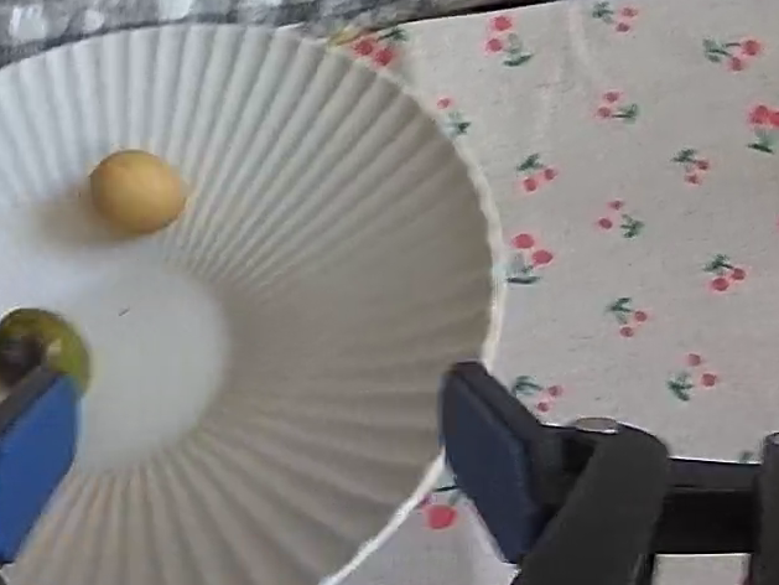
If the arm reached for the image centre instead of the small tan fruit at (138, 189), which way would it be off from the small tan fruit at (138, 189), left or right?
Right.

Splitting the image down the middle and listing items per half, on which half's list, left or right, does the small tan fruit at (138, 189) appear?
Left.

